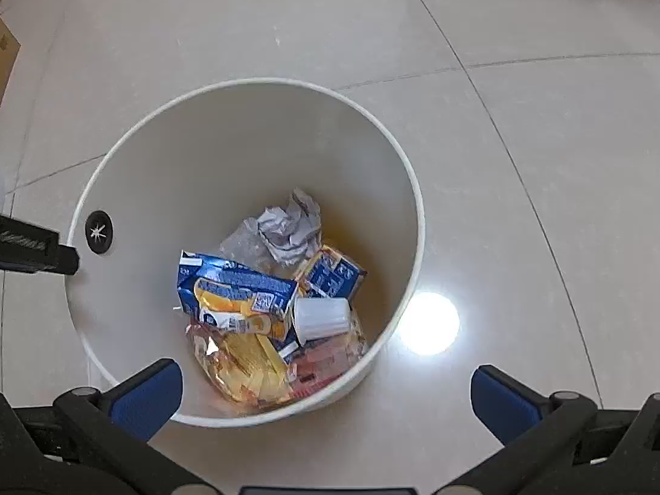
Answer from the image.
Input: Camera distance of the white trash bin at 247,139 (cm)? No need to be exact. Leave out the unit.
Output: 33
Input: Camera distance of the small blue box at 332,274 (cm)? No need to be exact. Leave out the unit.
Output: 39
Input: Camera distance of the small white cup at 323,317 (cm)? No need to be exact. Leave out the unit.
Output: 36
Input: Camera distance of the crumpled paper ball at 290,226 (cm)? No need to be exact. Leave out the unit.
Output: 40
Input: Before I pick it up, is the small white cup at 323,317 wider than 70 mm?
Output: No
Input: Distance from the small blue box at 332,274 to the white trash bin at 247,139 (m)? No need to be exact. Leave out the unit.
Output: 0.14
